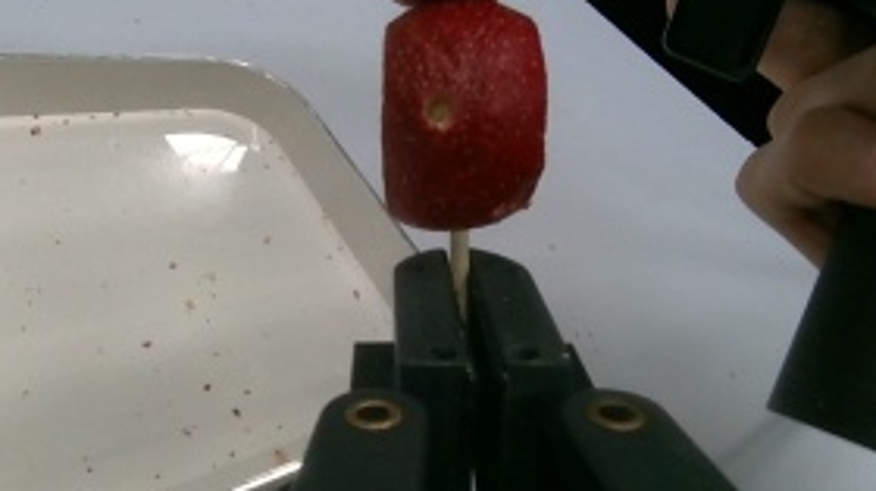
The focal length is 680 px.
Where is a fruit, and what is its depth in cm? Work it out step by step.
Pixel: (464, 67)
Edge pixels: (464, 1), (464, 226)
Span in pixels = 226 − 1 = 225 px
Actual span ≈ 2.7 cm
Depth = focal length × actual span ÷ span in pixels = 680 × 2.7 ÷ 225 = 8.2 cm
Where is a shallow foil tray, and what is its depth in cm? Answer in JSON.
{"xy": [82, 245], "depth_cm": 18.4}
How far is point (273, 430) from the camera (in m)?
0.169
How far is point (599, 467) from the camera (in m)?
0.062
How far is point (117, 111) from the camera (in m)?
0.225
